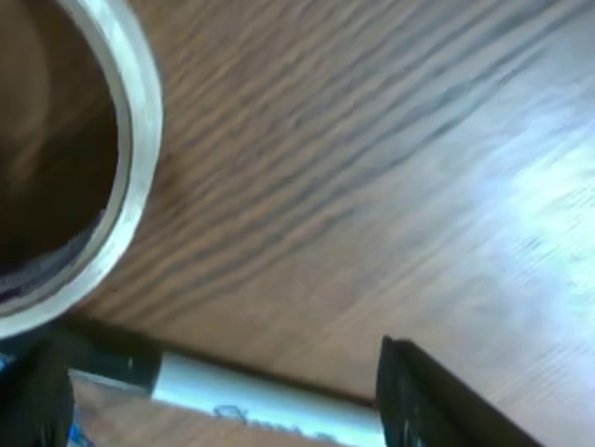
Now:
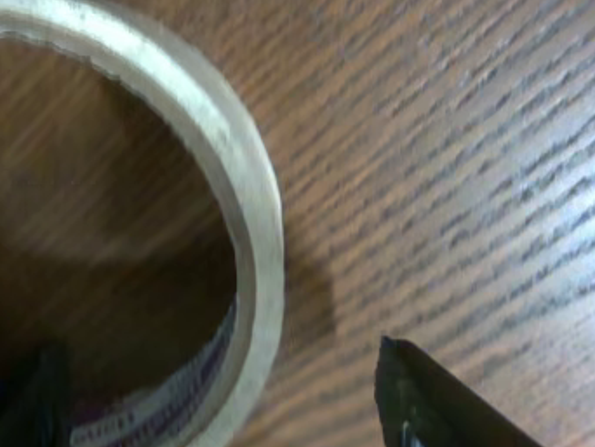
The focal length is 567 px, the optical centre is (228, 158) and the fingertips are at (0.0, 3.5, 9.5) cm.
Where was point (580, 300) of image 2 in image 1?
[392, 169]
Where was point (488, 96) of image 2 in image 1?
[322, 5]
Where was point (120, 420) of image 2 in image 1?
[23, 274]
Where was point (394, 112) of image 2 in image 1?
[251, 16]
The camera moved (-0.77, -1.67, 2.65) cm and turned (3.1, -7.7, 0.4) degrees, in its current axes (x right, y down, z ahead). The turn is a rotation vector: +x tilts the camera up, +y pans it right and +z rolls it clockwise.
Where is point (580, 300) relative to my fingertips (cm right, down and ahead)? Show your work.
In image 1: (392, 169)
Lens distortion: small
Corrected for the turn = (392, 169) rotated by (-3.1, 7.7, -0.4) degrees = (479, 200)
Shift in x = 479 - 580 = -101 px
Pixels from centre = 479 - 228 = 251 px
Depth = (focal length * move right - pixels from centre * move ahead) / shift = (567 * (-0.77) - 251 * 2.65) / (-101) = (-436.59 - 665.15) / (-101) = -1101.74 / (-101) = 10.9 cm
Right of the camera: about 6.9 cm
Down from the camera: about 2.8 cm
Offset = (right, down, depth) - fingertips = (6.9, 2.8, 10.9) - (0.0, 3.5, 9.5) = (6.9, -0.7, 1.4) cm
Would closing now pinch that exact spot? no
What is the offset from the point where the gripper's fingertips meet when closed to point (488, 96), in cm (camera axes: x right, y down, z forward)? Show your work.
In image 1: (322, 5)
Lens distortion: small
Corrected for the turn = (322, 5) rotated by (-3.1, 7.7, -0.4) degrees = (400, 32)
Shift in x = 400 - 488 = -88 px
Pixels from centre = 400 - 228 = 172 px
Depth = (focal length * move right - pixels from centre * move ahead) / shift = (567 * (-0.77) - 172 * 2.65) / (-88) = (-436.59 - 455.8) / (-88) = -892.39 / (-88) = 10.1 cm
Right of the camera = (x - centre x) * depth / focal length = (488 - 228) * 10.1 / 567 = 4.6 cm
Down from the camera = (y - centre y) * depth / focal length = (96 - 158) * 10.1 / 567 = -1.1 cm
Offset = (right, down, depth) - fingertips = (4.6, -1.1, 10.1) - (0.0, 3.5, 9.5) = (4.6, -4.6, 0.6) cm
Would closing now pinch that exact spot? no
